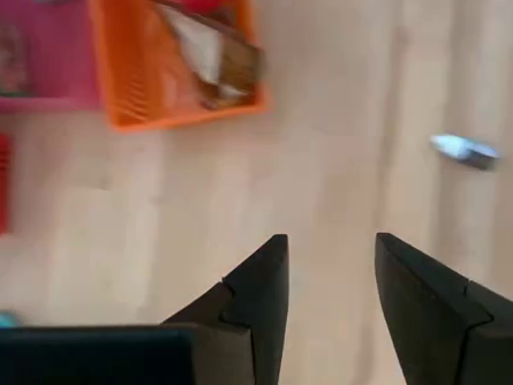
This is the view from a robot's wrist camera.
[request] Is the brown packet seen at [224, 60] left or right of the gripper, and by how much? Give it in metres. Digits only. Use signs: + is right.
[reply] -0.055
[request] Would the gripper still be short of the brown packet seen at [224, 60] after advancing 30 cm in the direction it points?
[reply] no
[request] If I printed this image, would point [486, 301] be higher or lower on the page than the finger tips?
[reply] lower
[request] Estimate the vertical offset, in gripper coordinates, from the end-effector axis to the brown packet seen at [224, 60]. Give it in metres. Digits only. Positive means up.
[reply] 0.047
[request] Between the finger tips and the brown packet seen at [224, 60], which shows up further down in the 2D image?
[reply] the finger tips
